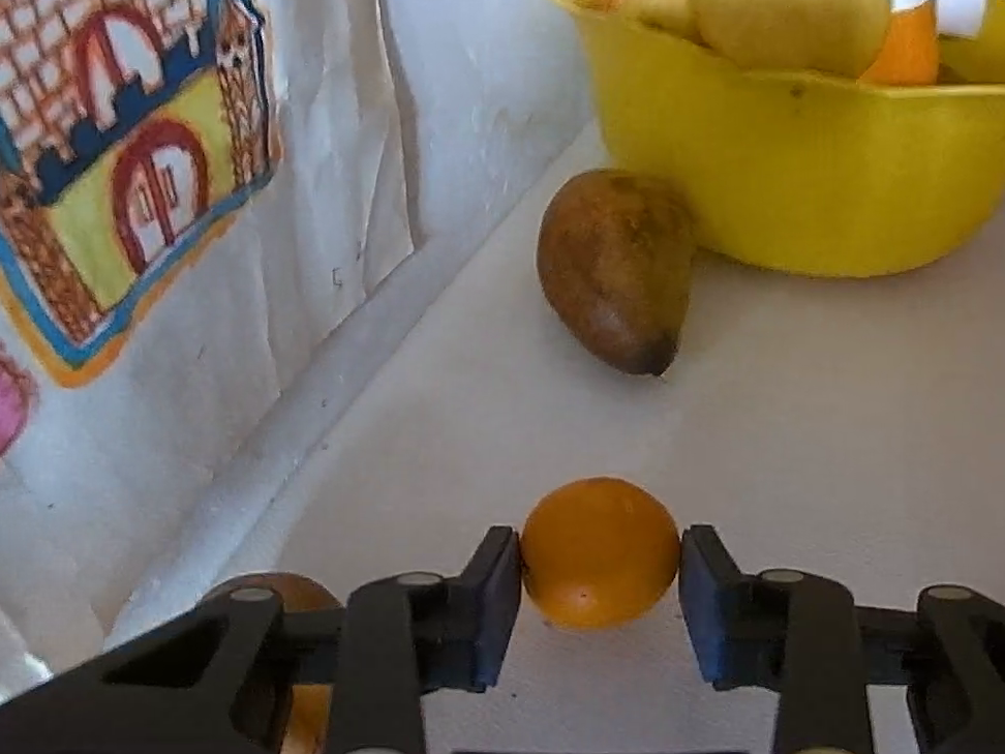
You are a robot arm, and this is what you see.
Side to side, the width of the dull round fruit at <617, 234> is about 4.7 centimeters.
From the orange at <600, 546> to the dull round fruit at <617, 234> it is 10.7 centimeters.
